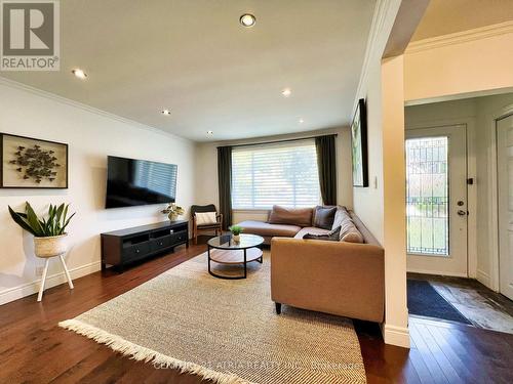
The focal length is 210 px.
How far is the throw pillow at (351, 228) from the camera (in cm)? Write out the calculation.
Edges: (345, 209), (345, 241)
Actual size ≈ 30.4 cm
Apparent size = 241 - 209 = 32 px
Distance from the camera = focal length · actual size / apparent size = 210 · 30.4 / 32 = 199.5 cm
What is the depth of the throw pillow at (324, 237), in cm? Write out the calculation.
Edges: (302, 237), (340, 230)
Actual size ≈ 40.1 cm
Apparent size = √((340 - 302)² + (237 - 230)²) = 39 px
Distance from the camera = focal length · actual size / apparent size = 210 · 40.1 / 39 = 215.9 cm
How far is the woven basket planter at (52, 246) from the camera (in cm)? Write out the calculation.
Edges: (33, 248), (66, 245)
Actual size ≈ 37.3 cm
Apparent size = √((66 - 33)² + (248 - 245)²) = 33 px
Distance from the camera = focal length · actual size / apparent size = 210 · 37.3 / 33 = 237.4 cm
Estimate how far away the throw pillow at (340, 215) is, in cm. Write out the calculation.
Edges: (337, 205), (337, 226)
Actual size ≈ 36.4 cm
Apparent size = 226 - 205 = 21 px
Distance from the camera = focal length · actual size / apparent size = 210 · 36.4 / 21 = 364.0 cm
